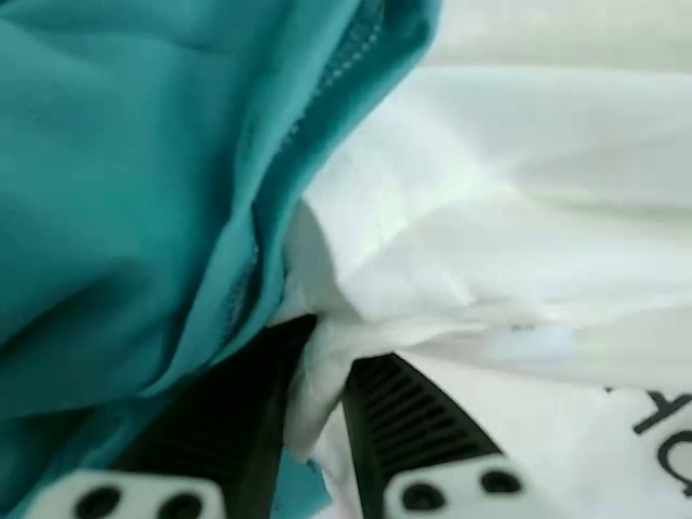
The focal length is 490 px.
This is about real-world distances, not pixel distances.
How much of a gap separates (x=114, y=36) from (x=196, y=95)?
1.5cm

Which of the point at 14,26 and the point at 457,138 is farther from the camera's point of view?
the point at 457,138

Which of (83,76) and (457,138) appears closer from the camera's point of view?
(83,76)

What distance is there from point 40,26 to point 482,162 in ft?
0.273

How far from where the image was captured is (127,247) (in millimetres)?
77

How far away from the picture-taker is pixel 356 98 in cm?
8.1

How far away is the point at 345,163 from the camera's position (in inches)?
3.74

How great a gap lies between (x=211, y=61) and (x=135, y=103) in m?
0.014

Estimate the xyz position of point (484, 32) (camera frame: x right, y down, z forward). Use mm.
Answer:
(26, -42, 91)

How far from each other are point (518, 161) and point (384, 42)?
1.58 inches

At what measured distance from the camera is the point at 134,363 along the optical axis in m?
0.086

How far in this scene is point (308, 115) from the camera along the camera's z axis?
0.272 ft

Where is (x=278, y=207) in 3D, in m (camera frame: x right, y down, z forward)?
(-0.012, -0.009, 0.085)

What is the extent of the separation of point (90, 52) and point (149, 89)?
0.011m

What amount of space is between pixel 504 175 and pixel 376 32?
42 millimetres

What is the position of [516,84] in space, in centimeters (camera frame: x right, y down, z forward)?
(3.3, -3.3, 9.4)

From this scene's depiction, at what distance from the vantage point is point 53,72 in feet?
0.251

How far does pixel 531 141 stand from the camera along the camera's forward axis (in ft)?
0.329

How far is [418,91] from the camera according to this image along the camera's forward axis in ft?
0.312

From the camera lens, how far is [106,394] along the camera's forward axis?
0.287 ft
